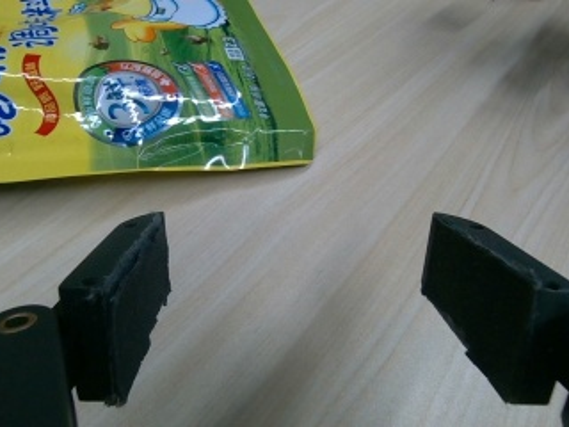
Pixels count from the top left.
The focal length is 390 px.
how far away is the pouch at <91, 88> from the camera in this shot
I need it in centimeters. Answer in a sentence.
The pouch at <91, 88> appears at a camera distance of 15.1 centimetres.
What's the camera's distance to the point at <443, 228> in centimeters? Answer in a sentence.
Looking through the camera, the point at <443, 228> is about 9.3 centimetres away.
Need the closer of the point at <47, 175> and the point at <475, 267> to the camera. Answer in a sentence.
In this photo, of the point at <47, 175> and the point at <475, 267>, the one closer to the camera is the point at <475, 267>.
